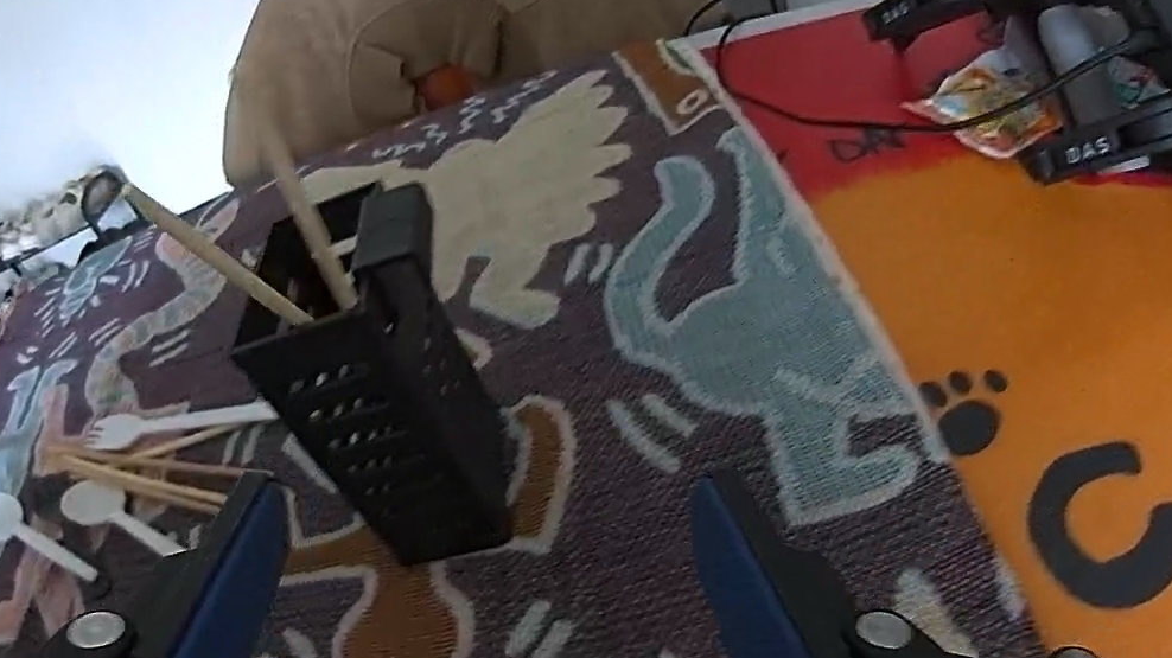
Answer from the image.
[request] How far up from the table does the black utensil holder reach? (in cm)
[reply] ~12.1 centimetres
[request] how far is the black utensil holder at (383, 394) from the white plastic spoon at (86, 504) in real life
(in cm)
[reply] ~25.6 centimetres
